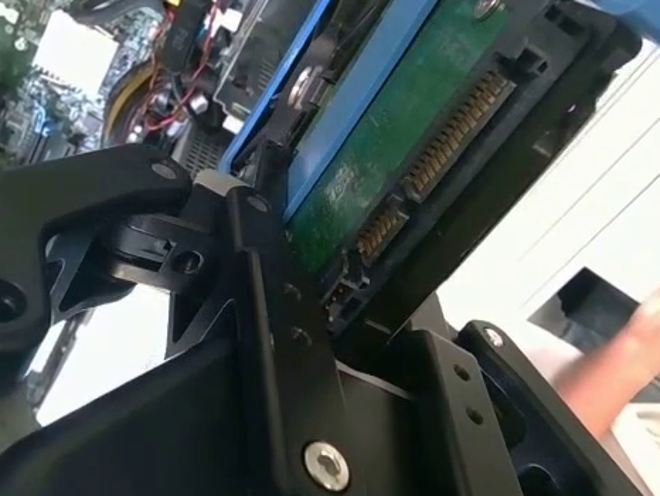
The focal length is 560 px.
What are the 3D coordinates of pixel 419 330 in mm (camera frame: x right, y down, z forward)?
(17, 16, 111)

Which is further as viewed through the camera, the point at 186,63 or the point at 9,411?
the point at 186,63

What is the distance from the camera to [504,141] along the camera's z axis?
0.092 m

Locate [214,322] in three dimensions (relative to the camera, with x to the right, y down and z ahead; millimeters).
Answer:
(-20, 13, 99)

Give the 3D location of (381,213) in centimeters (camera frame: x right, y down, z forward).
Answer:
(1.0, -0.7, 10.6)

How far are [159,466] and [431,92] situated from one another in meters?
0.075

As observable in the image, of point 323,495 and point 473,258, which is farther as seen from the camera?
point 473,258

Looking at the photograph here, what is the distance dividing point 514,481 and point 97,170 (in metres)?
0.082

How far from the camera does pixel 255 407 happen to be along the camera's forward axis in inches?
2.86

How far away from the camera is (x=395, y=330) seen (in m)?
0.113

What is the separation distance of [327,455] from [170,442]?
19 mm

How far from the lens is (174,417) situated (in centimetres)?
7.0

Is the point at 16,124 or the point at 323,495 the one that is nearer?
the point at 323,495

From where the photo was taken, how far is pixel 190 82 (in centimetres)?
31.9

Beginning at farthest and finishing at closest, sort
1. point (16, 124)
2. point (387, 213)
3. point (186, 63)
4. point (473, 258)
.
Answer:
point (473, 258) > point (16, 124) > point (186, 63) > point (387, 213)

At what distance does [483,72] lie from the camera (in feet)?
0.302

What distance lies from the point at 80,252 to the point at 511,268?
0.461 meters

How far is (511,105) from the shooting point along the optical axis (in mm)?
90

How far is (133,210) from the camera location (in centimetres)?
9.6

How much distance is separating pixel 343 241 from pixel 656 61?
40.0 cm

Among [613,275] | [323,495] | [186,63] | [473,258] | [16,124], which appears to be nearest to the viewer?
[323,495]

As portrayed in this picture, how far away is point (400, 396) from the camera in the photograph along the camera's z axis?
0.099 meters

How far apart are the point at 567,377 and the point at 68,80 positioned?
0.665 m
